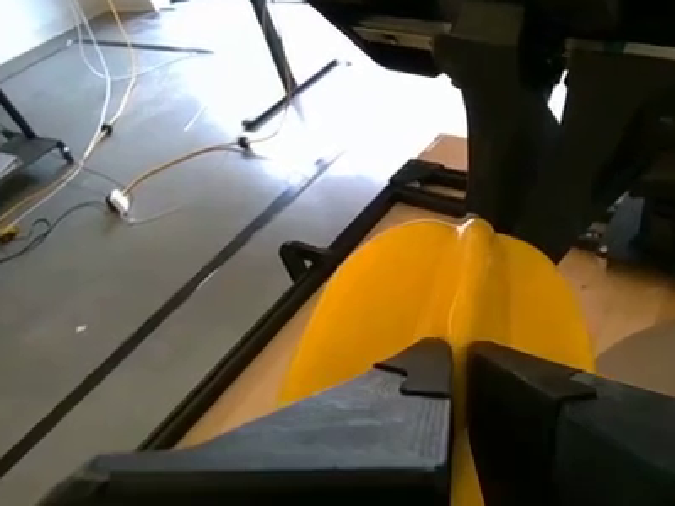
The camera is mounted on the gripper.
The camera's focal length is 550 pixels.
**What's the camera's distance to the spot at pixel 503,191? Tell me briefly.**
Roughly 18 centimeters from the viewpoint.

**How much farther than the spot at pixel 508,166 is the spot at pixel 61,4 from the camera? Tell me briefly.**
I'd say 371 centimeters.

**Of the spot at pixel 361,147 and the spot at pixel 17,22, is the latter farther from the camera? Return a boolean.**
true

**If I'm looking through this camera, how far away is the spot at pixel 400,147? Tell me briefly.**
I'd say 230 centimeters.

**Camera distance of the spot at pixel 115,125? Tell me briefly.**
Somewhere near 312 centimeters.

